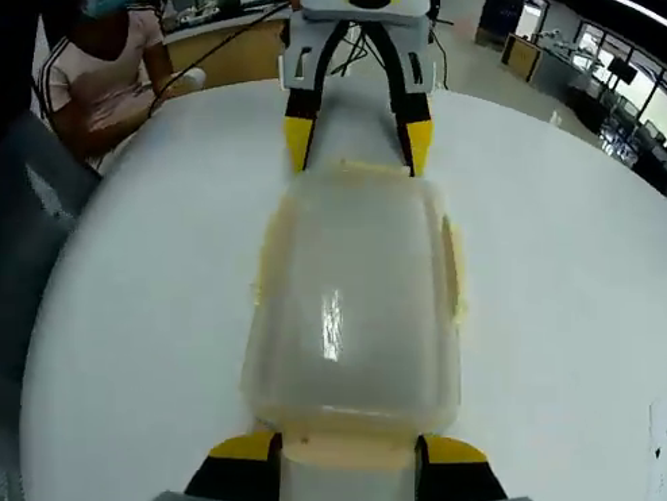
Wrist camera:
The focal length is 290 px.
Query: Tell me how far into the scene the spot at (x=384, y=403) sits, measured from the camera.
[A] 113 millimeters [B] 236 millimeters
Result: A
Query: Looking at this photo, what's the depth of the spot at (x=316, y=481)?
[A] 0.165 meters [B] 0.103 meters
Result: B
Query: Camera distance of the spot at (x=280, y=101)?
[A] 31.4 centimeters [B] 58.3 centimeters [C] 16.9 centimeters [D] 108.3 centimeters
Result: A
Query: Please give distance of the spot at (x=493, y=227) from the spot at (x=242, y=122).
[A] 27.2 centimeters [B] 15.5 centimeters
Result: A
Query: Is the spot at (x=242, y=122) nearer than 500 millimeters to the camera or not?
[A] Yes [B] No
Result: A
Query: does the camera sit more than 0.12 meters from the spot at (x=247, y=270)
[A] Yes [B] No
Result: A
